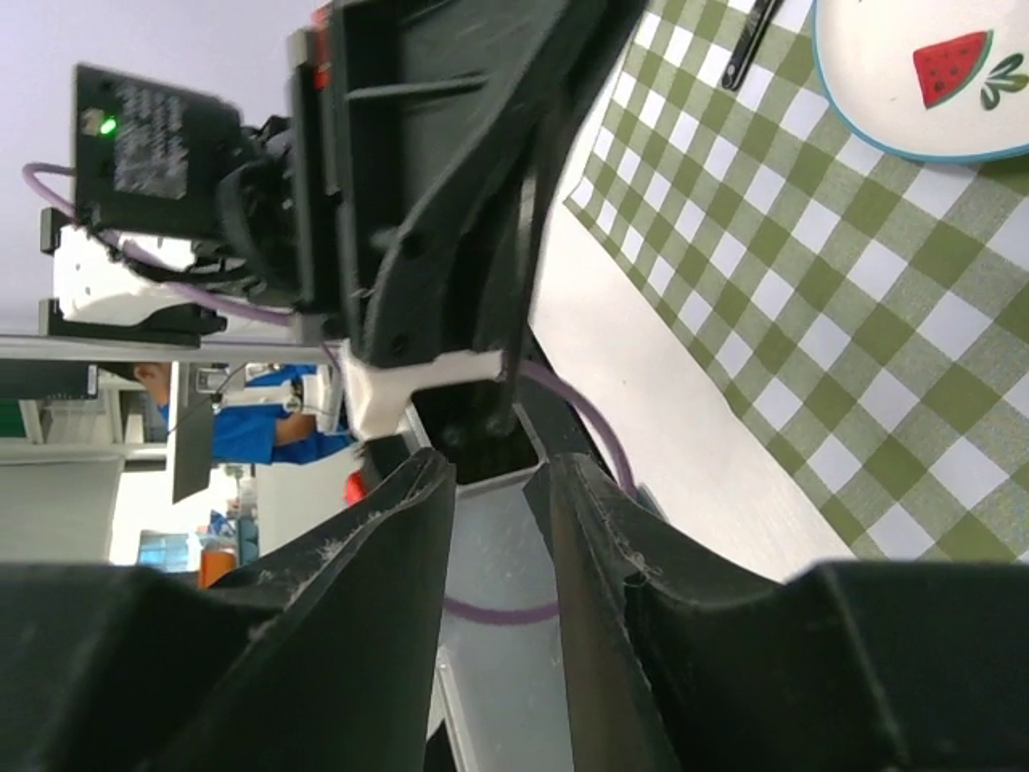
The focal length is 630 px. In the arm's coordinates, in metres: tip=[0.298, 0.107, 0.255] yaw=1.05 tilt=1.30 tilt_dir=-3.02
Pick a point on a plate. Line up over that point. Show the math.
Plate: pixel (923, 76)
Going straight down, the gripper lands: right of the image
Offset right in the image ≈ -0.048 m
Offset up in the image ≈ 0.168 m
Image right, in the arm's axes = (cos(yaw), sin(yaw)) = (cos(1.05), sin(1.05)) = (0.498, 0.867)
Image up, in the arm's axes = (-sin(yaw), cos(yaw)) = (-0.867, 0.498)
Move = offset right × image right + offset up × image up = -0.048 × (0.498, 0.867) + 0.168 × (-0.867, 0.498) = (-0.170, 0.042) m
Goal = tip + move = (0.298, 0.107) + (-0.170, 0.042) = (0.128, 0.149) m
Distance to move = √((-0.170)² + 0.042²) = 0.175 m
Lined up before the move (within 0.02 m)? 0.175 ≥ 0.02, so no
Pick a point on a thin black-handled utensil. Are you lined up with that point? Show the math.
Thin black-handled utensil: pixel (730, 84)
Going straight down, the gripper lands: right of the image
Offset right in the image ≈ -0.177 m
Offset up in the image ≈ 0.221 m
Image right, in the arm's axes = (cos(yaw), sin(yaw)) = (cos(1.05), sin(1.05)) = (0.498, 0.867)
Image up, in the arm's axes = (-sin(yaw), cos(yaw)) = (-0.867, 0.498)
Move = offset right × image right + offset up × image up = -0.177 × (0.498, 0.867) + 0.221 × (-0.867, 0.498) = (-0.280, -0.043) m
Goal = tip + move = (0.298, 0.107) + (-0.280, -0.043) = (0.018, 0.064) m
Distance to move = √((-0.280)² + (-0.043)²) = 0.283 m
Lined up (within 0.02 m)? 0.283 ≥ 0.02, so no
